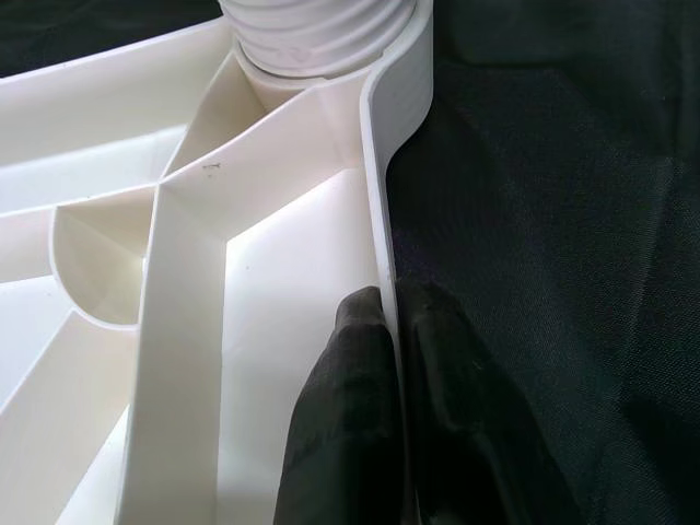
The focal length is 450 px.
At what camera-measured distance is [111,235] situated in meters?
0.148

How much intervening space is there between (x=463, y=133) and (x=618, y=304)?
0.071m

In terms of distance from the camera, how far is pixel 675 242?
12.3 centimetres

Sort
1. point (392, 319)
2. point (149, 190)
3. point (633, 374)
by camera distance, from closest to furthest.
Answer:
1. point (392, 319)
2. point (633, 374)
3. point (149, 190)

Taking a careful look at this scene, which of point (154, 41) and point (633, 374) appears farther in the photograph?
point (154, 41)

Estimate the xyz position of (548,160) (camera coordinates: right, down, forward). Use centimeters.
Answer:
(6.0, -3.2, 13.7)

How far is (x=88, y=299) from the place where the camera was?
0.442 feet

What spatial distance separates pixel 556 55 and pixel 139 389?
16.4cm

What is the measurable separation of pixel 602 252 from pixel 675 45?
0.274 feet

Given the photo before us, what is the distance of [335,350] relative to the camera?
72mm

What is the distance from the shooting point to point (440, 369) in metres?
0.063

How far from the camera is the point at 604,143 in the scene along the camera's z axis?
13.6cm

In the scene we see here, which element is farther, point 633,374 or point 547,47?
point 547,47

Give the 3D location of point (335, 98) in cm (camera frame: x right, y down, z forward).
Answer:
(-0.5, -4.6, 12.5)

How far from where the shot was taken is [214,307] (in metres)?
0.142

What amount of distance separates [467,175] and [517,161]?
16 millimetres

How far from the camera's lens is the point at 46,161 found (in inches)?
7.78
